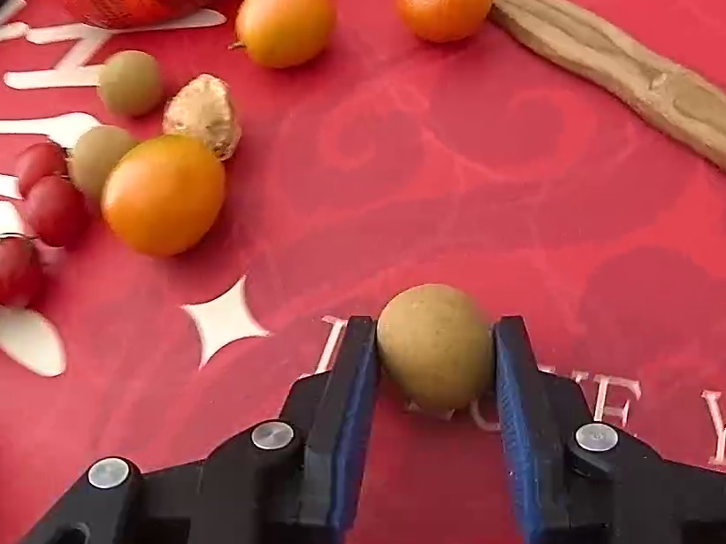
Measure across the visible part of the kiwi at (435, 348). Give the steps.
Actual span ≈ 2.7 cm
Endpoints: (424, 284), (447, 410)
Span in pixels = √((447 − 424)² + (410 − 284)²) = 128 px
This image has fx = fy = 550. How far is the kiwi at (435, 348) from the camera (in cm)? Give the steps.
Distance = focal length × actual span / span in pixels = 550 × 2.7 / 128 = 11.6 cm
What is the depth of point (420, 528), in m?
0.10
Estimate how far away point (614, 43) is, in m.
0.18
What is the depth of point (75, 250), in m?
0.15
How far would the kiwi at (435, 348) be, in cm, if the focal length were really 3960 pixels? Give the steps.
Distance = focal length × actual span / span in pixels = 3960 × 2.7 / 128 = 83.5 cm
